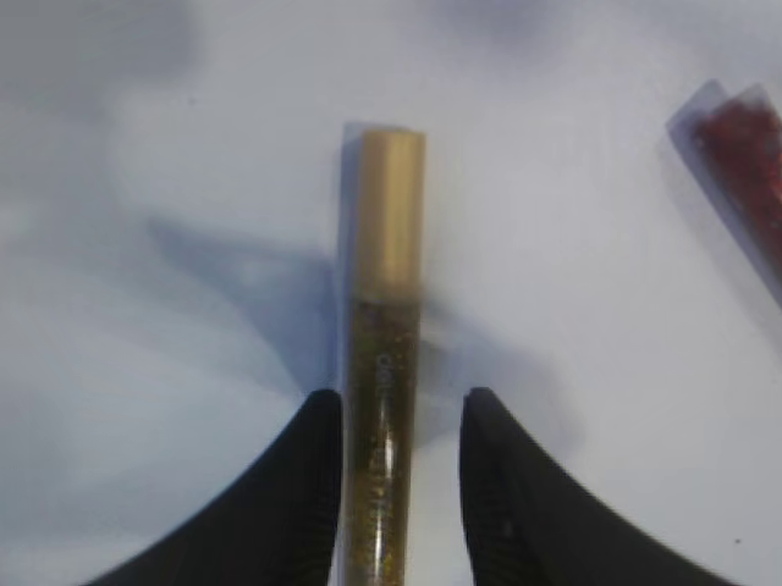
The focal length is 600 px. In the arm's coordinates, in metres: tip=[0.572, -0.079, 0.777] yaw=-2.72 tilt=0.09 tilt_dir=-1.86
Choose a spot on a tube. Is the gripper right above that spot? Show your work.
Tube: pixel (385, 316)
Spot straight below the gripper: (403, 431)
Error right in the image ≈ -0.004 m
Error up in the image ≈ 0.025 m
Image right, in the arm's axes = (cos(yaw), sin(yaw)) = (cos(-2.72), sin(-2.72)) = (-0.912, -0.409)
Image up, in the arm's axes = (-sin(yaw), cos(yaw)) = (0.409, -0.912)
Move = error right × image right + error up × image up = -0.004 × (-0.912, -0.409) + 0.025 × (0.409, -0.912) = (0.014, -0.021) m
Goal = tip + move = (0.572, -0.079) + (0.014, -0.021) = (0.586, -0.100) m
Length of the move = √(0.014² + (-0.021)²) = 0.025 m
Lined up (within 0.02 m)? 0.025 ≥ 0.02, so no
